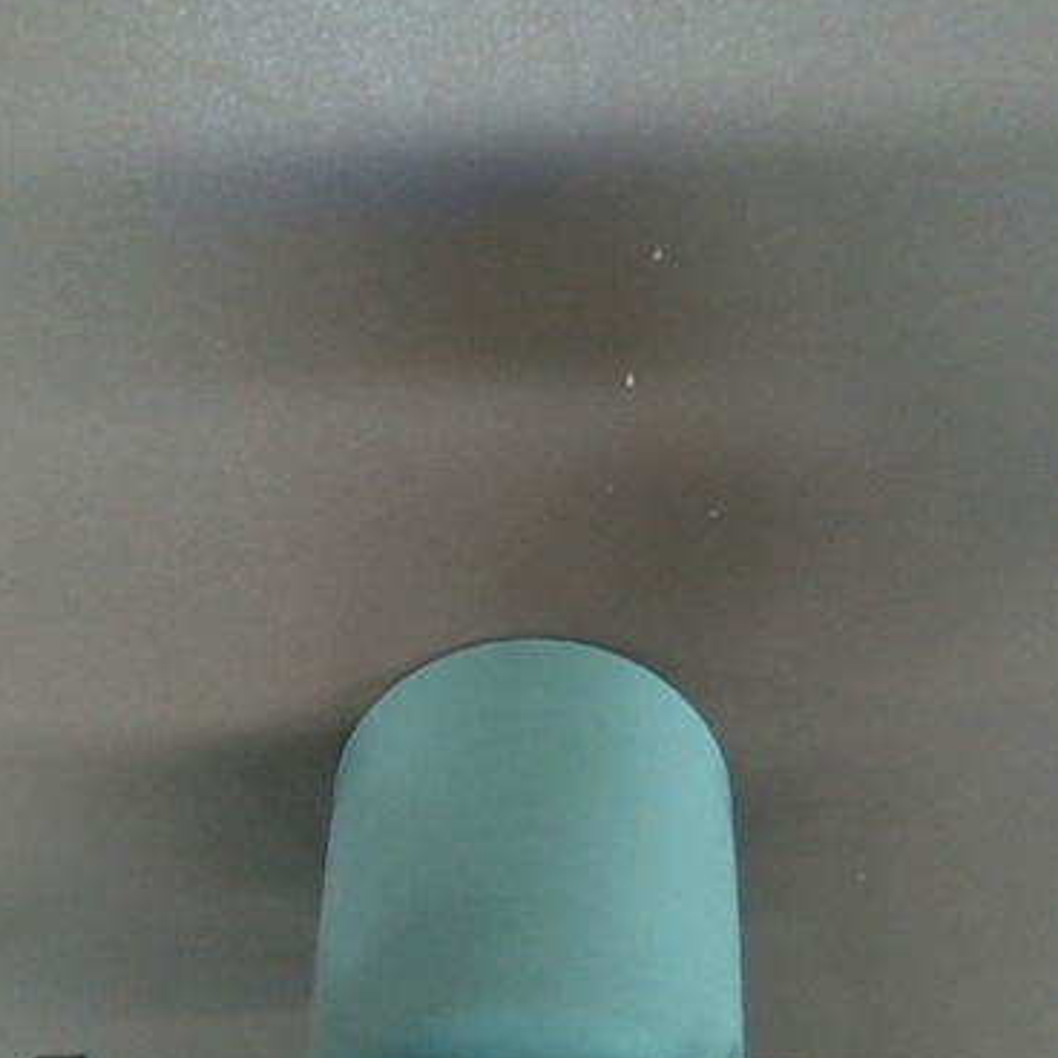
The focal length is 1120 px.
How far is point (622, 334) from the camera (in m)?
0.168
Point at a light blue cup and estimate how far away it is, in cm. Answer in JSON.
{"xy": [527, 999], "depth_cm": 13.1}
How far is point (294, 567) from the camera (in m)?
0.188
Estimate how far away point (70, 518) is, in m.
0.185
